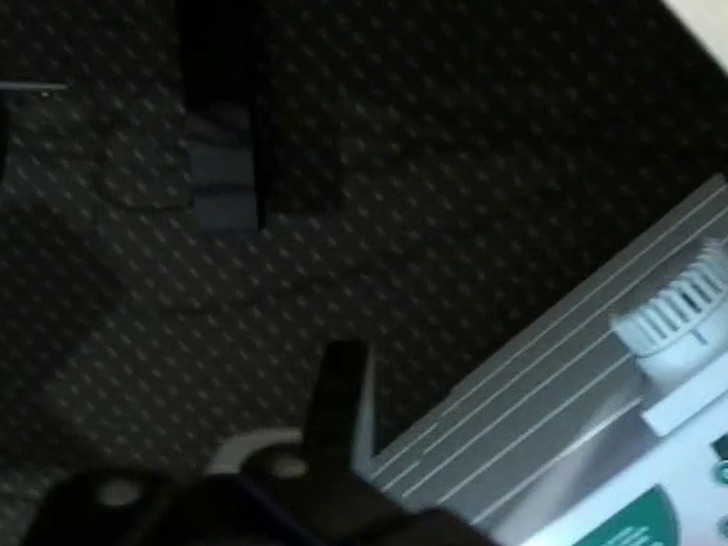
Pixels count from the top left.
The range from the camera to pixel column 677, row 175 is 94 cm.
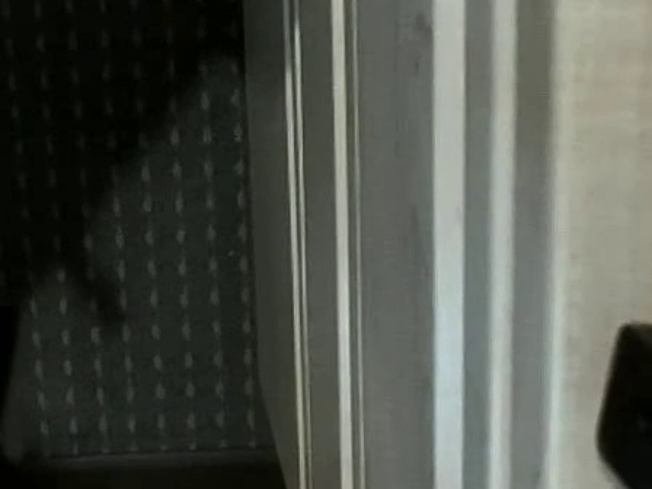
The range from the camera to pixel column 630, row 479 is 16 cm.
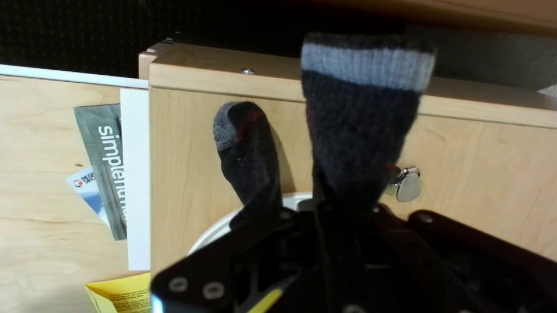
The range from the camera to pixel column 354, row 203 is 12 cm.
